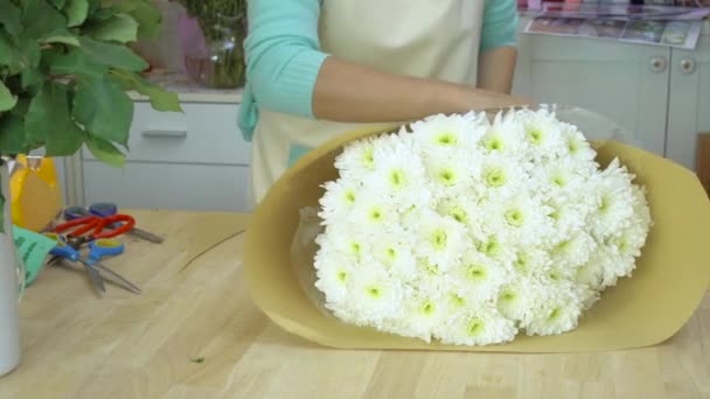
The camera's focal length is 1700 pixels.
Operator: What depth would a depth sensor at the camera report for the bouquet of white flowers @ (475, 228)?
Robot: 1.92 metres.
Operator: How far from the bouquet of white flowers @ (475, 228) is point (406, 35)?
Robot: 0.51 metres.
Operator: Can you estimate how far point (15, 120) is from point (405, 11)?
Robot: 0.72 metres.
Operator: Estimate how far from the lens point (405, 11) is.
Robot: 2.35 metres.
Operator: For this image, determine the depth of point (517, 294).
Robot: 1.93 metres.
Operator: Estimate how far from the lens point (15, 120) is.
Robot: 1.80 metres.
